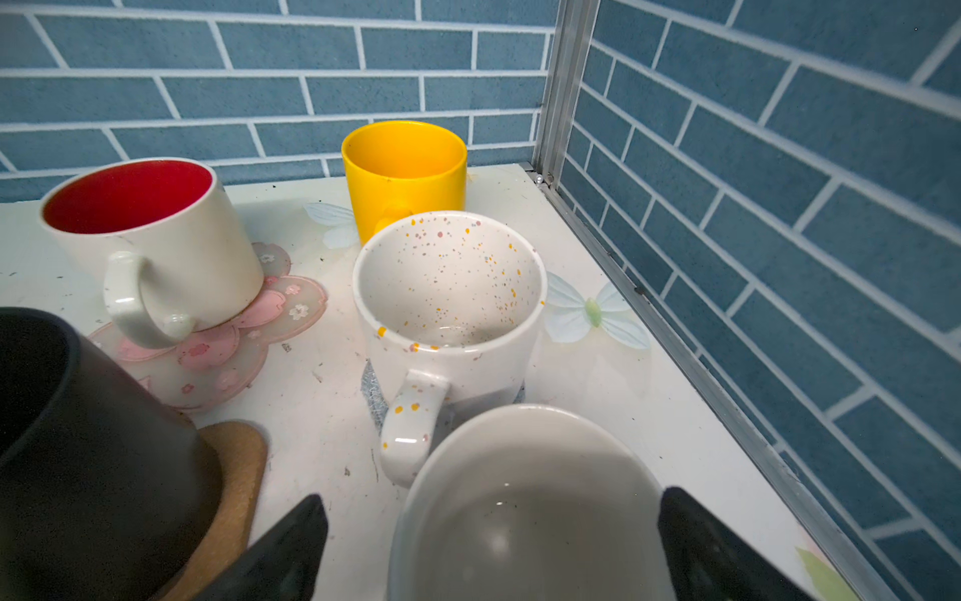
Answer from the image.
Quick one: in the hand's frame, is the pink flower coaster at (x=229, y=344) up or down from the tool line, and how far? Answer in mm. down 37 mm
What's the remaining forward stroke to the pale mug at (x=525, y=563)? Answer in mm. roughly 34 mm
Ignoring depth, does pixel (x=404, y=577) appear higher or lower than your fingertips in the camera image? lower
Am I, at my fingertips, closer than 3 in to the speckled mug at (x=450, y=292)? no
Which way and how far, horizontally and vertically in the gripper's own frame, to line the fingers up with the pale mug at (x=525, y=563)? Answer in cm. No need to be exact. right 2 cm / down 9 cm
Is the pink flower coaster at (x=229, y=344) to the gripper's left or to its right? left
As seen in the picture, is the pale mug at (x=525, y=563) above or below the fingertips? below
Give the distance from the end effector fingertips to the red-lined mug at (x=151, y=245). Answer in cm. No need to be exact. roughly 22 cm
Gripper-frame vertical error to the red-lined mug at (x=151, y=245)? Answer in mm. up 35 mm
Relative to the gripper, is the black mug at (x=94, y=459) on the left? yes
